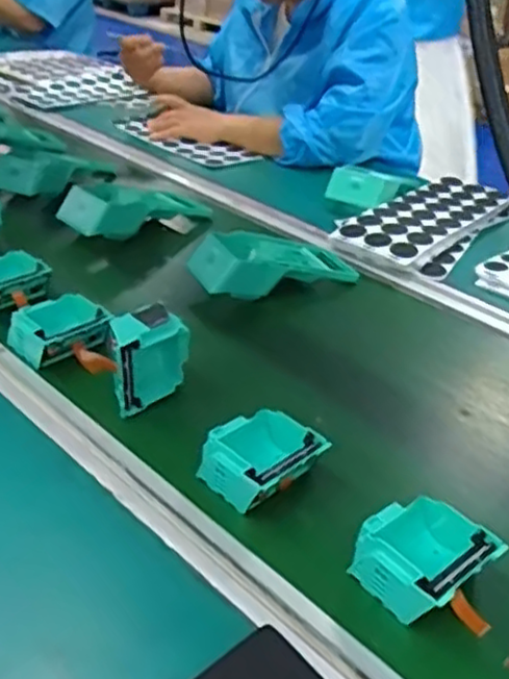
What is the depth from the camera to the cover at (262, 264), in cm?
83.7
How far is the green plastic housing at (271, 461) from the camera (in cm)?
55.2
